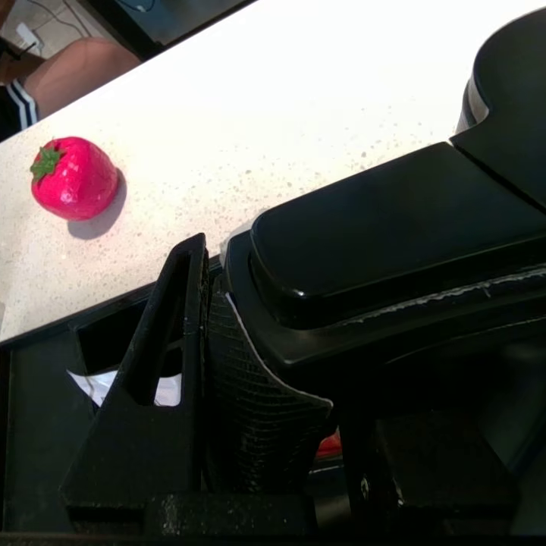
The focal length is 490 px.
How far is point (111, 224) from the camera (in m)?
0.466
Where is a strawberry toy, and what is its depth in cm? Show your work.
Position in the image: (74, 179)
Opposite edges: (35, 155), (112, 202)
Size in pixels = sqrt((112 - 35)**2 + (202 - 155)**2) = 90 px
Real size ~ 8.1 cm
Depth = focal length * real size / size in pixels = 490 * 8.1 / 90 = 44.1 cm
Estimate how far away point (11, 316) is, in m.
0.507
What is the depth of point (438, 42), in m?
0.336
